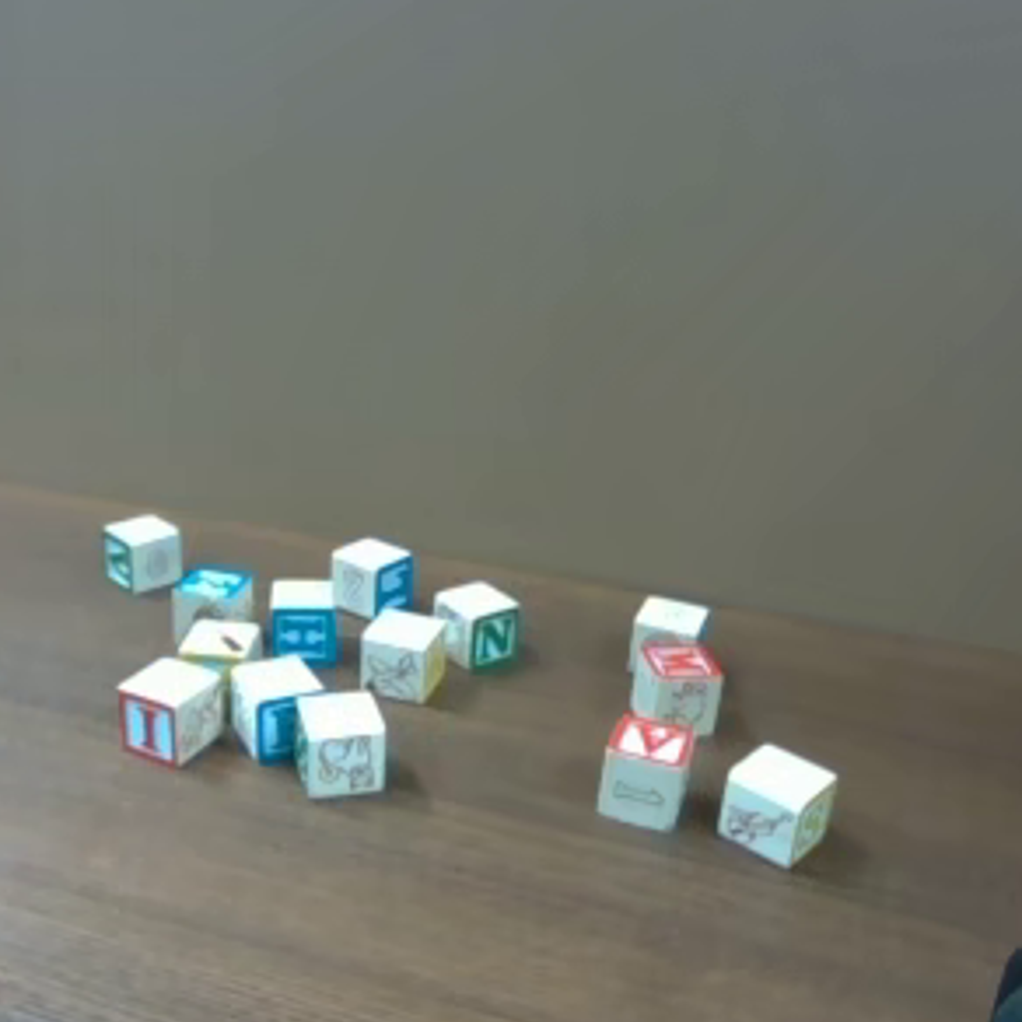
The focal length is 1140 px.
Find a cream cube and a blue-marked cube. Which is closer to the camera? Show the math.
Cream cube: pixel (778, 799), depth ≈ 41.4 cm
Blue-marked cube: pixel (271, 680), depth ≈ 46.7 cm
Depths: 41.4 < 46.7
Closer to the camera: cream cube
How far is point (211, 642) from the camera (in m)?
0.493
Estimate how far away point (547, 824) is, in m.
0.437
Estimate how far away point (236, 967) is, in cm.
36.0
